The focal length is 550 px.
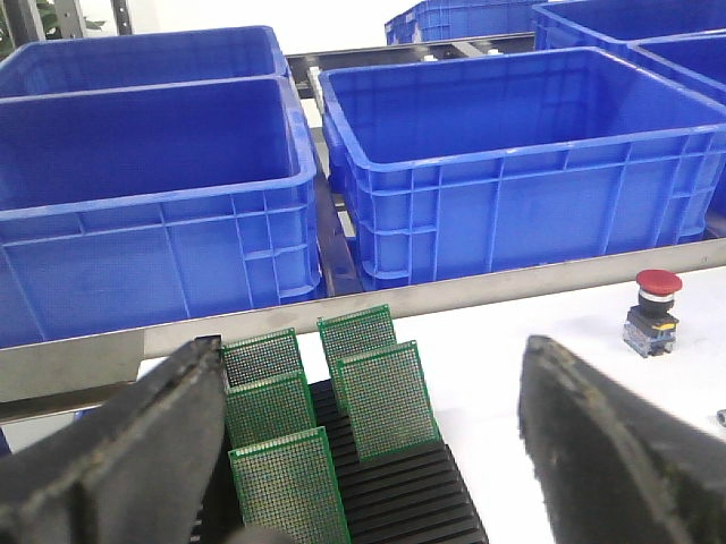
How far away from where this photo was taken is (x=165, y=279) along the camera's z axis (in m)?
0.542

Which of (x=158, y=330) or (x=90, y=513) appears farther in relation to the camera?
(x=158, y=330)

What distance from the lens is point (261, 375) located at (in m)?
0.435

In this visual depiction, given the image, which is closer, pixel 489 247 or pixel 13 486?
pixel 13 486

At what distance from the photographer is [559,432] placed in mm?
92

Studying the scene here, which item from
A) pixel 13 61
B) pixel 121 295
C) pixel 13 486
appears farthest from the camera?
pixel 13 61

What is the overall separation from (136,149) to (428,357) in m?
0.495

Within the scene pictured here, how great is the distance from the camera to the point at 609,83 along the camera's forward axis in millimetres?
797

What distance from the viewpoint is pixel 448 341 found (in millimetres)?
566

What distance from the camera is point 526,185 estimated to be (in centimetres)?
56.9

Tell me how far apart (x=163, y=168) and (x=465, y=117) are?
0.444 metres

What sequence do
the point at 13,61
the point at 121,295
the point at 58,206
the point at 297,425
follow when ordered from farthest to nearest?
the point at 13,61 → the point at 121,295 → the point at 58,206 → the point at 297,425

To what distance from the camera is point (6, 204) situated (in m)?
0.739

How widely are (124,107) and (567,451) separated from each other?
761 millimetres

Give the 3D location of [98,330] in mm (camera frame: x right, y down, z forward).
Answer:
(-266, 84, 561)

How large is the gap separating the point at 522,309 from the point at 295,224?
0.264 metres

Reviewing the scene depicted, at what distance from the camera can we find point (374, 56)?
136.9 cm

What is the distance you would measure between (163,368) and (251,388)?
0.994 ft

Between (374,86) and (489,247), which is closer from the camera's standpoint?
(489,247)

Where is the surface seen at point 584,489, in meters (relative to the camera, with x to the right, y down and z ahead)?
(0.033, 0.037, 0.085)

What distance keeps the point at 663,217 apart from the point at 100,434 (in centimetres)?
66.8

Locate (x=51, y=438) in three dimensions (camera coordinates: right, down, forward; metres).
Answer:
(-0.041, 0.025, 0.073)

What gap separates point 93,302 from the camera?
540 millimetres
